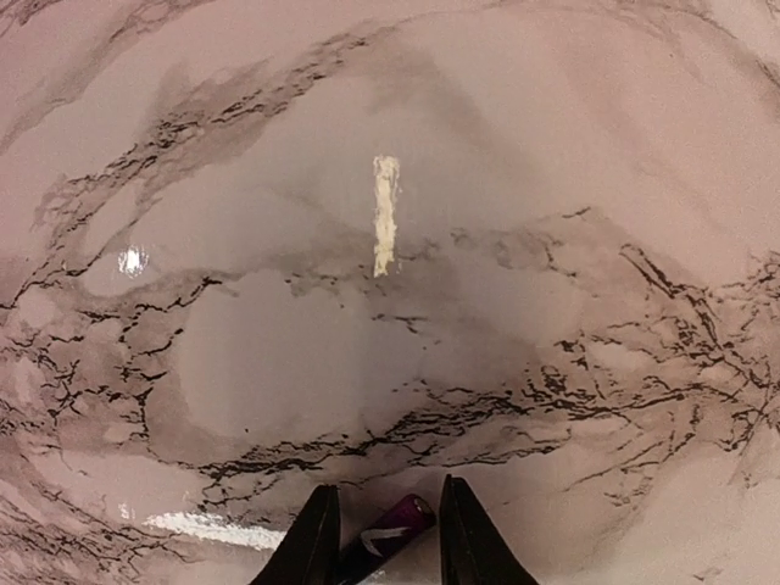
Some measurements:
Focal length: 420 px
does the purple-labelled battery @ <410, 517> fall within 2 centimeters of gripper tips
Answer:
yep
